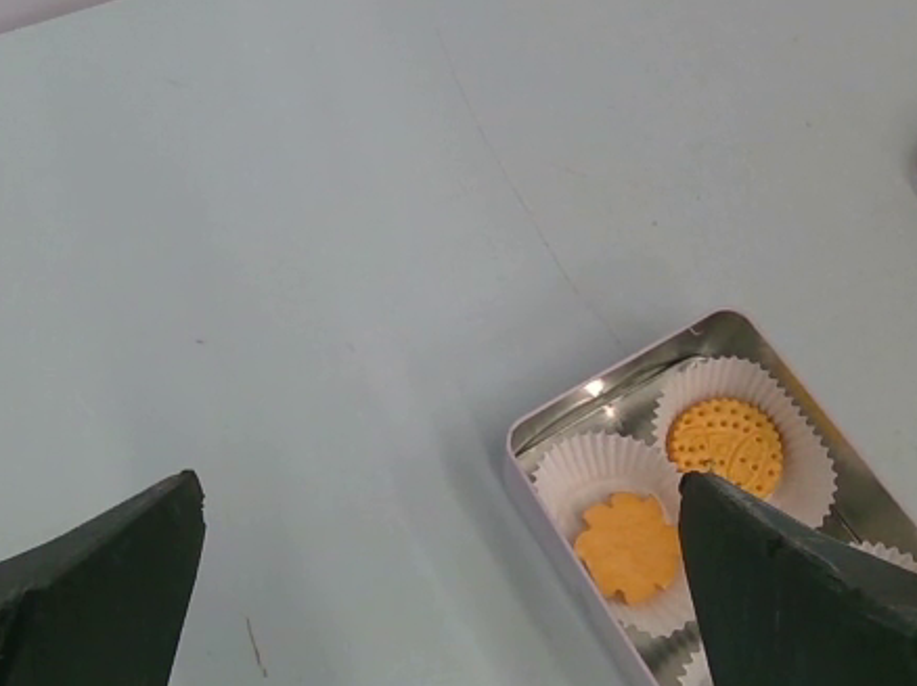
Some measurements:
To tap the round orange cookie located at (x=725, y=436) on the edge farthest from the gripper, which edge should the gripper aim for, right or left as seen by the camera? Right
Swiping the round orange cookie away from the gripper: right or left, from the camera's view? Right
